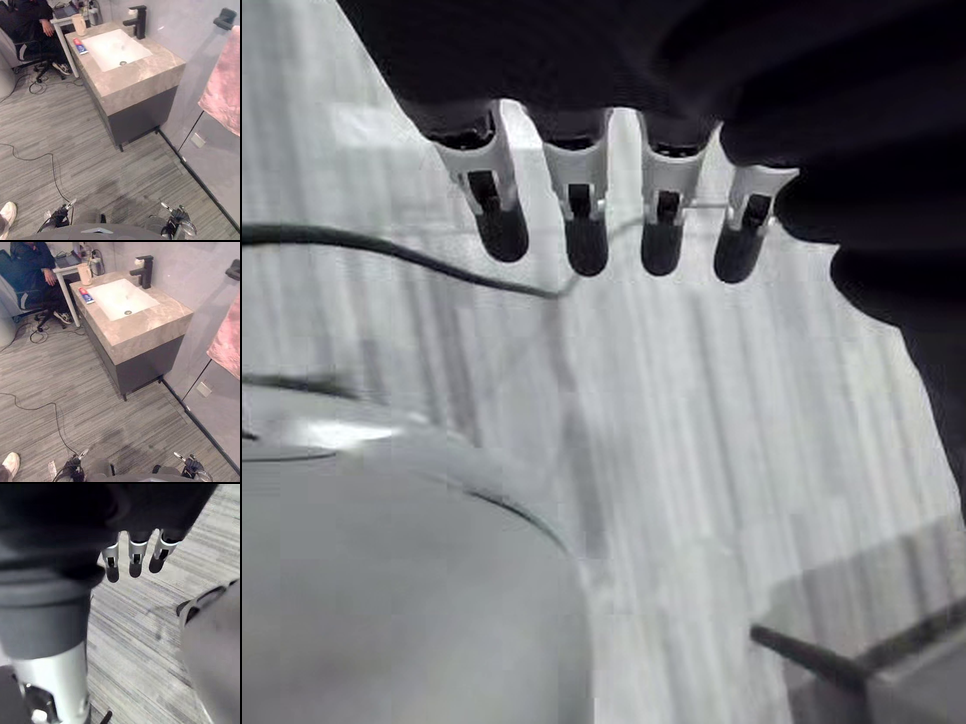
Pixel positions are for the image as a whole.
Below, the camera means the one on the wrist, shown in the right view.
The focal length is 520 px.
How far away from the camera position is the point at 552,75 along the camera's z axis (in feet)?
0.252

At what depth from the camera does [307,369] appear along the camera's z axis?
58.9cm

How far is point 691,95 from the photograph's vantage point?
7.0 centimetres

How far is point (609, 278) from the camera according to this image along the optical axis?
0.748 m

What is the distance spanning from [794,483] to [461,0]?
0.869 meters

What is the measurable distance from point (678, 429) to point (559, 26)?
28.27 inches

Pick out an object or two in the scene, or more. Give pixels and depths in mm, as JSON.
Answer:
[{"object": "floor", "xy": [753, 452], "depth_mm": 810}]

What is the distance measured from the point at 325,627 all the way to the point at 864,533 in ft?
3.039

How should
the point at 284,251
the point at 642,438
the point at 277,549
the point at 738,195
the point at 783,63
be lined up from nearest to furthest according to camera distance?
the point at 783,63, the point at 738,195, the point at 277,549, the point at 284,251, the point at 642,438

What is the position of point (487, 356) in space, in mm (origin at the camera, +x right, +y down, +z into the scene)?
(-144, -6, 666)

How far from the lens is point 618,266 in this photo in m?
0.757

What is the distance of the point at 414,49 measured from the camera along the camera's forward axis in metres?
0.077

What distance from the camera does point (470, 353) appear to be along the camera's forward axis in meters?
0.659

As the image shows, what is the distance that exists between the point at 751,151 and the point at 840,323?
0.935 m

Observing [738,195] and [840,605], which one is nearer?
[738,195]

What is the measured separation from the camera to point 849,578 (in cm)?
85.0

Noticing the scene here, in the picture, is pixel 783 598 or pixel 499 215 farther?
pixel 783 598

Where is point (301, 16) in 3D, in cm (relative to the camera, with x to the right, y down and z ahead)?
(-34.3, -39.3, 63.0)
